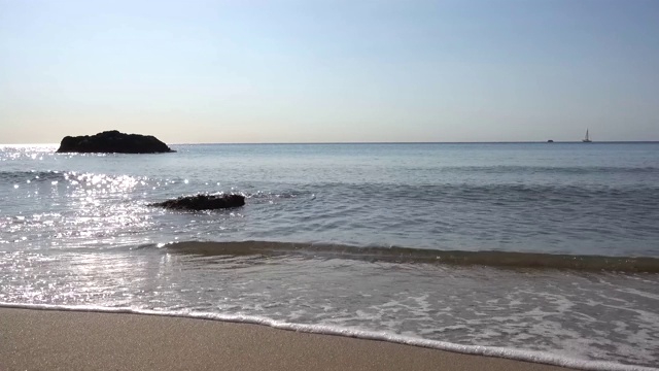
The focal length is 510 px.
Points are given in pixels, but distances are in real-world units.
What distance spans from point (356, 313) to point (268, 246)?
4931 millimetres

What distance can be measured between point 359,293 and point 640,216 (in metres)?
11.3

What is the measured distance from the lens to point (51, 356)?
4.48 metres

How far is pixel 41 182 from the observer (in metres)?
28.7

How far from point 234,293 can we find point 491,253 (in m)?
5.24

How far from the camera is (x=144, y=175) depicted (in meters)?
35.6

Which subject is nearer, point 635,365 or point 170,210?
point 635,365

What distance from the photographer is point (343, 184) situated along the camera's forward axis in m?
25.3

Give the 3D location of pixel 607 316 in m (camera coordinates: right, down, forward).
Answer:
(3.23, 1.53, 5.89)

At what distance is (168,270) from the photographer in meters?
8.28

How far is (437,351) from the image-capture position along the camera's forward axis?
15.4 ft

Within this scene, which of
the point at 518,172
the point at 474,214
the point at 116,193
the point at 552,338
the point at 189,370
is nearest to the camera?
the point at 189,370

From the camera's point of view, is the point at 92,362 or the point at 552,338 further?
the point at 552,338

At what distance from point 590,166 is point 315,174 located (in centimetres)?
2153

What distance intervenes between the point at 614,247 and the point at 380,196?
10.5 meters

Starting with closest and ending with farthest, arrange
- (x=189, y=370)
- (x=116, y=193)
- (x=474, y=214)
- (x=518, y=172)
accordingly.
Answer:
(x=189, y=370) → (x=474, y=214) → (x=116, y=193) → (x=518, y=172)

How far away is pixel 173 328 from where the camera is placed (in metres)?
5.25

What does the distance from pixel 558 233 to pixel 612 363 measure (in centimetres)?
798

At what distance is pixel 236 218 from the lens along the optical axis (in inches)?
583

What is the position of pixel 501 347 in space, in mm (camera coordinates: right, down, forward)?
(1632, 1535, 4785)

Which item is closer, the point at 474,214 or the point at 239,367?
the point at 239,367

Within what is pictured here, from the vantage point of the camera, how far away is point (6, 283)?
7219mm

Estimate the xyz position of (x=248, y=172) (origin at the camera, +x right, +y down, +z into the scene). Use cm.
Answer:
(-601, -96, 3762)
